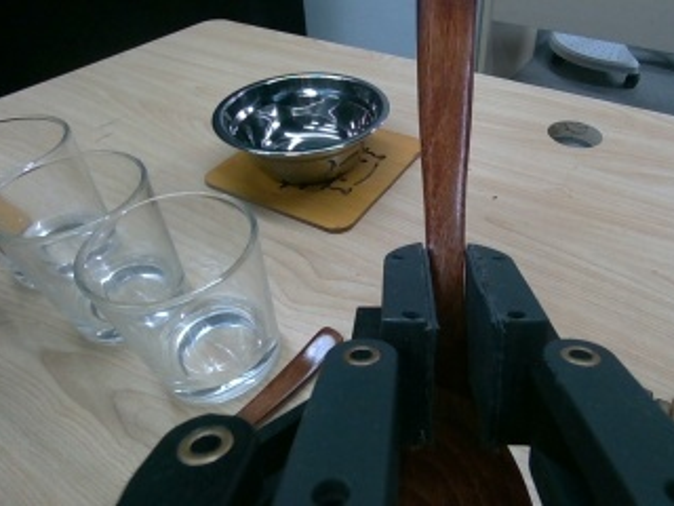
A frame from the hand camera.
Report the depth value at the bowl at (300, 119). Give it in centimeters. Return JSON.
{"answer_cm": 38.9}
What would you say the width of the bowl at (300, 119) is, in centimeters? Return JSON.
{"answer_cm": 11.9}
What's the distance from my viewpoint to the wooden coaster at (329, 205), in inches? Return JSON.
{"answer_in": 13.4}
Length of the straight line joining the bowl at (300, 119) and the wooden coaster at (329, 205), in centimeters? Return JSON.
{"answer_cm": 9.8}
